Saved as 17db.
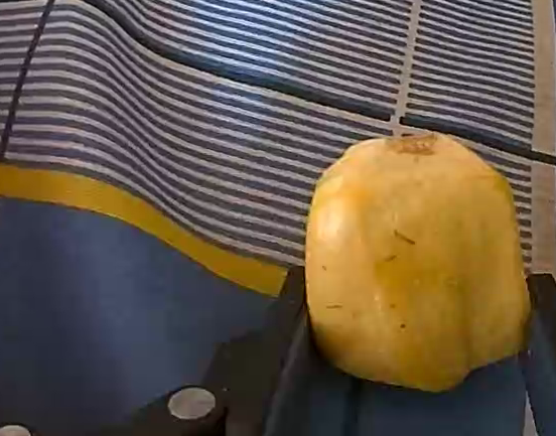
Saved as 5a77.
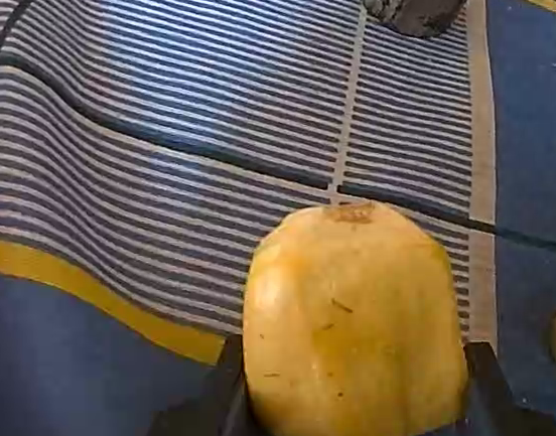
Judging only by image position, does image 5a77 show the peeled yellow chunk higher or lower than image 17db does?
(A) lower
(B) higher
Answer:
(A)
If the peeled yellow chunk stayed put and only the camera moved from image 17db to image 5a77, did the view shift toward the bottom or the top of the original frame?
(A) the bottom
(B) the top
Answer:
(B)
